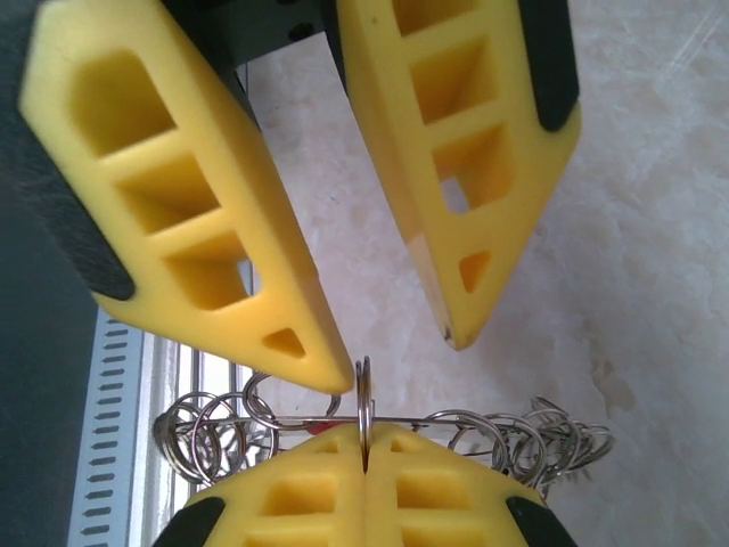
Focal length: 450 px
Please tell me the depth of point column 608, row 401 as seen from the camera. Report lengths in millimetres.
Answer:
approx. 345 mm
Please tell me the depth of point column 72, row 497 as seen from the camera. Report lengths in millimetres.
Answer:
approx. 313 mm
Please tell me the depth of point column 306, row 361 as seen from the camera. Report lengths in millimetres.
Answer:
approx. 71 mm
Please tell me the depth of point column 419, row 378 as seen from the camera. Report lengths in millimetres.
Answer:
approx. 352 mm
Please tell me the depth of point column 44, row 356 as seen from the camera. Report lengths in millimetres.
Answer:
approx. 356 mm
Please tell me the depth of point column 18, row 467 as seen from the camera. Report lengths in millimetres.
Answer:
approx. 321 mm
